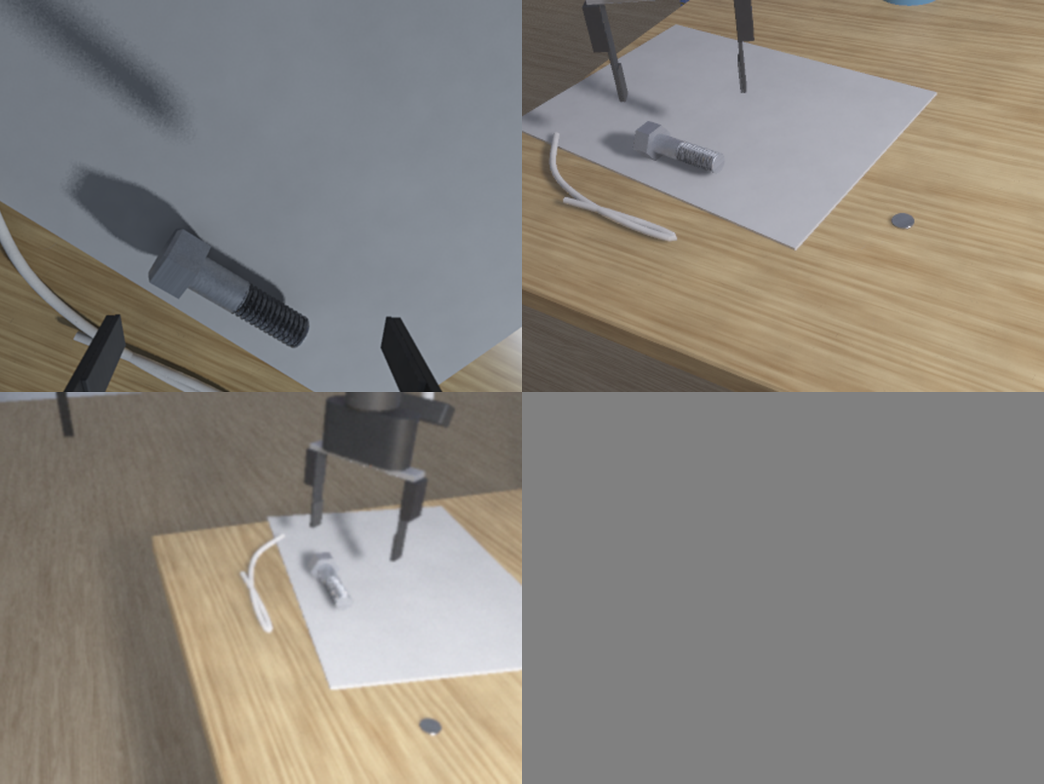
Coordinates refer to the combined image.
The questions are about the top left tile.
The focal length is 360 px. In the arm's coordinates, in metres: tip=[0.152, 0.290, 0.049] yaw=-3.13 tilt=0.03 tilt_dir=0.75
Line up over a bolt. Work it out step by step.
Bolt: at (224, 288)
Going straight down, the gripper lands at: (254, 249)
Offset right in the image: about -0.016 m
Offset up in the image: about -0.010 m
Image right, in the arm's axes = (cos(yaw), sin(yaw)) = (cos(-3.13), sin(-3.13)) = (-1.000, -0.012)
Image up, in the arm's axes = (-sin(yaw), cos(yaw)) = (0.012, -1.000)
Move = offset right * image right + offset up * image up = -0.016 * (-1.000, -0.012) + (-0.010) * (0.012, -1.000) = (0.016, 0.010) m
New position = tip + move = (0.152, 0.290) + (0.016, 0.010) = (0.168, 0.300) m
Distance to move = sqrt(0.016^2 + 0.010^2) = 0.019 m
Lined up to begin with (within 0.02 m)? 0.019 < 0.02, so yes
